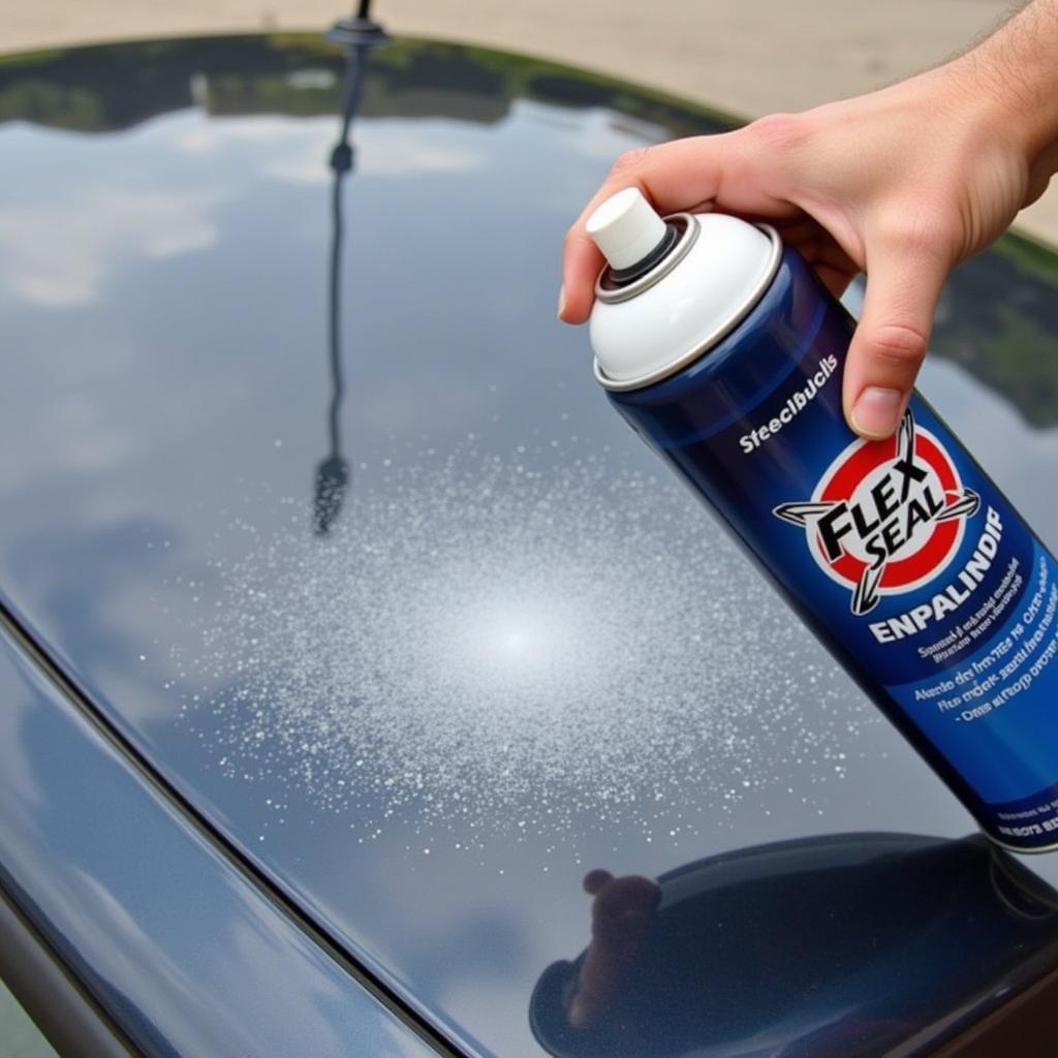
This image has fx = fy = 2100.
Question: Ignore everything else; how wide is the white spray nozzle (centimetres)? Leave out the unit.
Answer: 2.2

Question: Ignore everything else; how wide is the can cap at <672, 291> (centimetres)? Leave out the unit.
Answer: 5.8

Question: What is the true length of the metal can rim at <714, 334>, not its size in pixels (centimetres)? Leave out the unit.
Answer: 6.5

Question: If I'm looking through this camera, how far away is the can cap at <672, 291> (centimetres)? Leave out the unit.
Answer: 59.1

